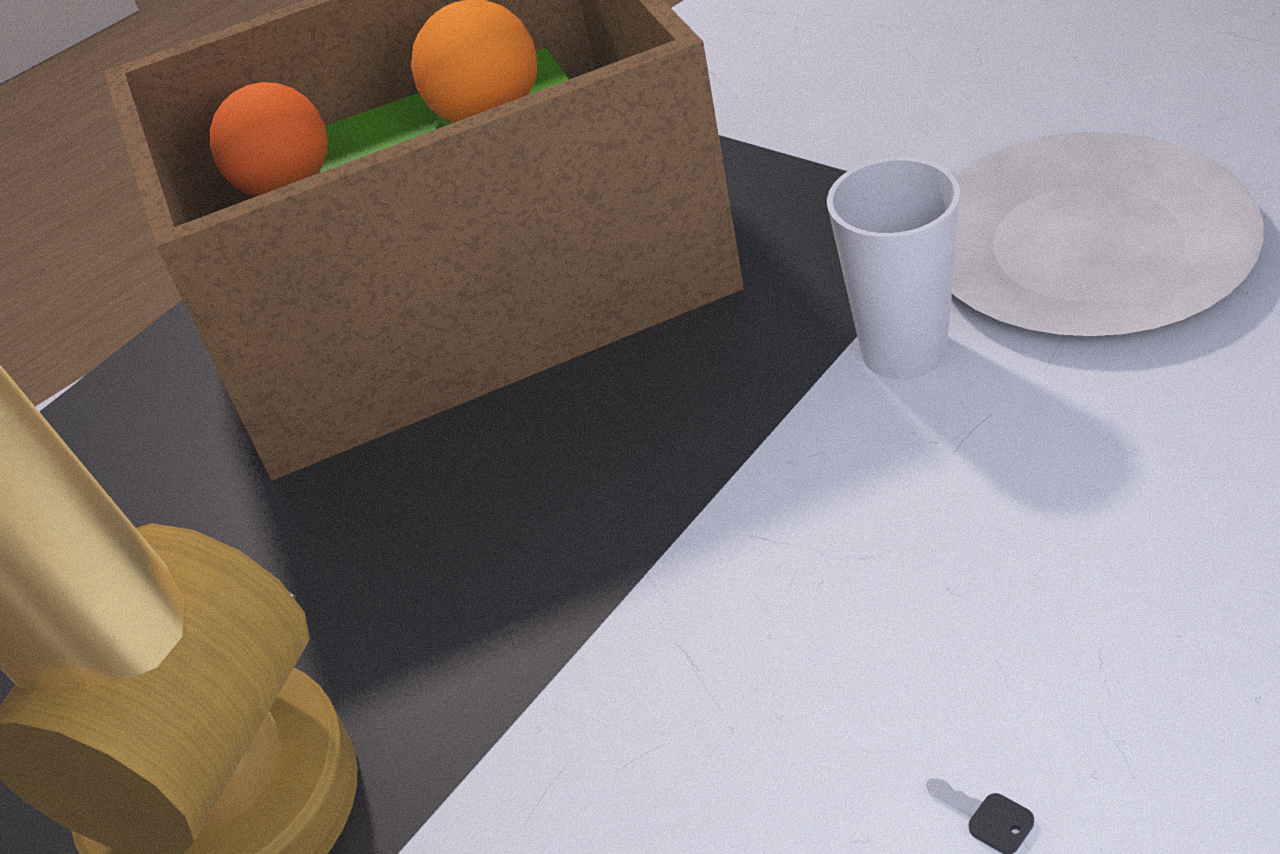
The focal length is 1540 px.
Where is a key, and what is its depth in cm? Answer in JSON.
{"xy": [988, 816], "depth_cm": 64.9}
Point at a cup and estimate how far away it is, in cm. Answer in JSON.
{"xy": [898, 264], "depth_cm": 78.3}
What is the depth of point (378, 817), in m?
0.705
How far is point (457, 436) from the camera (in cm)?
87.9
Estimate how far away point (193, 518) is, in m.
0.869
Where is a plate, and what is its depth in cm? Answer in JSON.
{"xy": [1101, 233], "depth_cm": 90.2}
